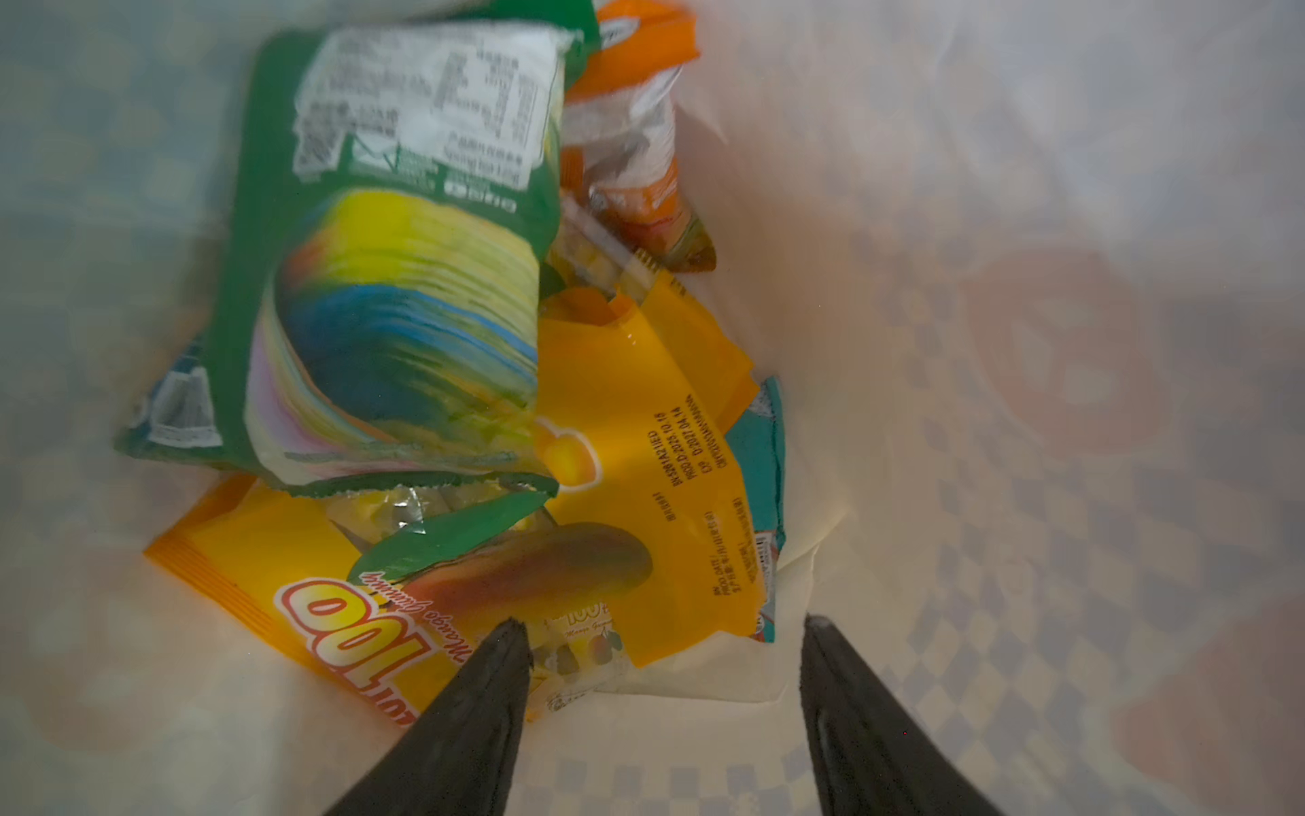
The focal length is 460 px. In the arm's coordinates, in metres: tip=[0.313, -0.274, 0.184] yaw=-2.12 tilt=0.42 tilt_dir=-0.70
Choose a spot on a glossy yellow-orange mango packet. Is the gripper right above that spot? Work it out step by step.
Glossy yellow-orange mango packet: at (635, 452)
Where the gripper would land: (645, 525)
Error right in the image ≈ -0.003 m
Error up in the image ≈ 0.028 m
Image right, in the arm's axes = (cos(yaw), sin(yaw)) = (cos(-2.12), sin(-2.12)) = (-0.522, -0.853)
Image up, in the arm's axes = (-sin(yaw), cos(yaw)) = (0.853, -0.522)
Move = error right × image right + error up × image up = -0.003 × (-0.522, -0.853) + 0.028 × (0.853, -0.522) = (0.025, -0.012) m
New position = tip + move = (0.313, -0.274) + (0.025, -0.012) = (0.338, -0.286) m
Distance to move = √(0.025² + (-0.012)²) = 0.028 m
Lined up (within 0.02 m)? 0.028 ≥ 0.02, so no
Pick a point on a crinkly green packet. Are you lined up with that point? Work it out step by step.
Crinkly green packet: at (395, 282)
Where the gripper would land: (645, 525)
Error right in the image ≈ -0.057 m
Error up in the image ≈ 0.073 m
Image right, in the arm's axes = (cos(yaw), sin(yaw)) = (cos(-2.12), sin(-2.12)) = (-0.522, -0.853)
Image up, in the arm's axes = (-sin(yaw), cos(yaw)) = (0.853, -0.522)
Move = error right × image right + error up × image up = -0.057 × (-0.522, -0.853) + 0.073 × (0.853, -0.522) = (0.092, 0.011) m
New position = tip + move = (0.313, -0.274) + (0.092, 0.011) = (0.405, -0.263) m
Distance to move = √(0.092² + 0.011²) = 0.093 m
Lined up (within 0.02 m)? 0.093 ≥ 0.02, so no
